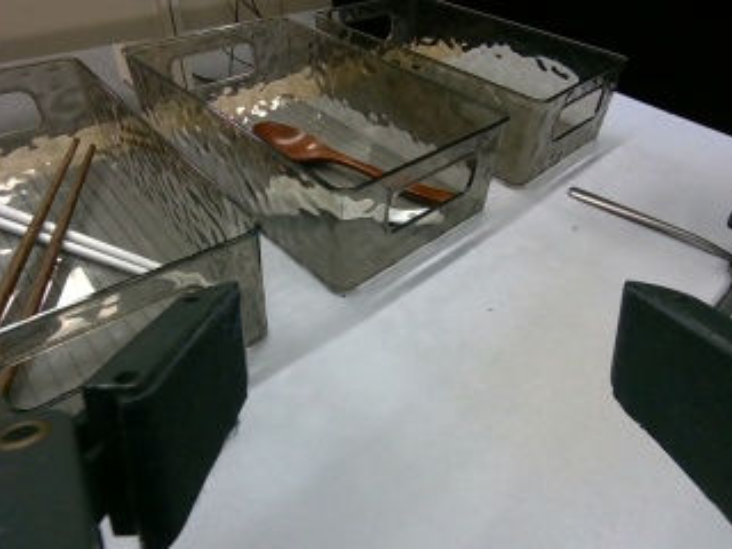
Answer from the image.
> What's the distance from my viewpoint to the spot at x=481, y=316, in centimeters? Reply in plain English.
Its depth is about 29.9 centimeters.
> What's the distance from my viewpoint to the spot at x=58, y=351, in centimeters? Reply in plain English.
Its depth is about 26.5 centimeters.
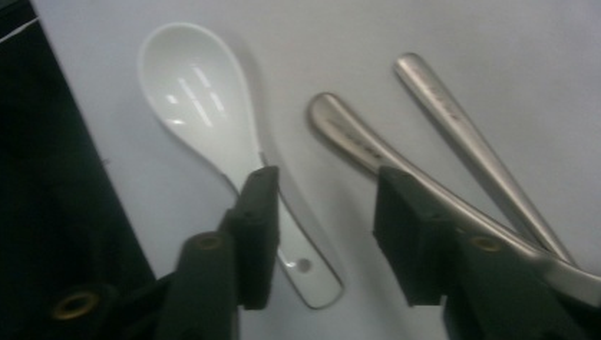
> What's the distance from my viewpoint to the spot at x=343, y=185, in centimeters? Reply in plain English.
Its depth is about 13.8 centimeters.
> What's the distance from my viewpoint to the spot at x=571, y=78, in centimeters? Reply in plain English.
Its depth is about 13.5 centimeters.
